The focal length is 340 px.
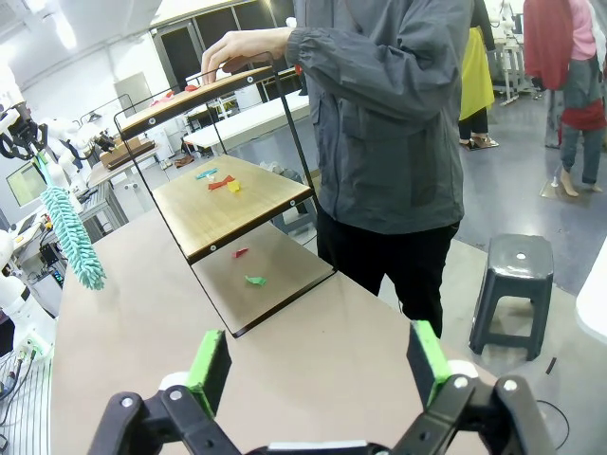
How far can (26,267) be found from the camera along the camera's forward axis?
2049mm

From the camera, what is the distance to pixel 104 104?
4.702m

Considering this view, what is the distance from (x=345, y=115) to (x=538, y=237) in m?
0.963

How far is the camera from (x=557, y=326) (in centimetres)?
108.1

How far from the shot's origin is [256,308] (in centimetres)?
55.5

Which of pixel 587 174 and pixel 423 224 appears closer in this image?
pixel 423 224

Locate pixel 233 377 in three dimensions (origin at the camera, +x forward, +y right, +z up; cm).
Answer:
(44.4, -9.9, -19.9)

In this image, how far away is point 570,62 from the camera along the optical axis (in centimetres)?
126.2

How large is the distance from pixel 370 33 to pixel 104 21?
16.561ft

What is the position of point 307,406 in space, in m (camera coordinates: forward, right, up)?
(0.379, 0.004, -0.206)

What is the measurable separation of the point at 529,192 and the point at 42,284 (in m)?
3.596

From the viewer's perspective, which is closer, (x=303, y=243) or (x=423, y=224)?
(x=423, y=224)

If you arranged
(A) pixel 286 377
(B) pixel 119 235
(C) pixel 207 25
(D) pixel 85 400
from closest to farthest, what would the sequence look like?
(A) pixel 286 377, (D) pixel 85 400, (B) pixel 119 235, (C) pixel 207 25

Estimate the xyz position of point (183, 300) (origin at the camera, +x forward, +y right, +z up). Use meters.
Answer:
(0.630, -0.236, -0.127)

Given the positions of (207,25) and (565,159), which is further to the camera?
(207,25)

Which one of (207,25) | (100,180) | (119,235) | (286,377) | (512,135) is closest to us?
(286,377)

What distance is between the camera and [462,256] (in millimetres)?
1687

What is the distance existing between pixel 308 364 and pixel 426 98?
401 millimetres

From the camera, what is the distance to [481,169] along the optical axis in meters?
2.379

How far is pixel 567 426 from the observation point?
737 millimetres

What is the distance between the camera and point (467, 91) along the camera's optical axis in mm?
2386

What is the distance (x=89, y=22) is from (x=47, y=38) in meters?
0.630

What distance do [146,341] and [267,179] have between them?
0.366m
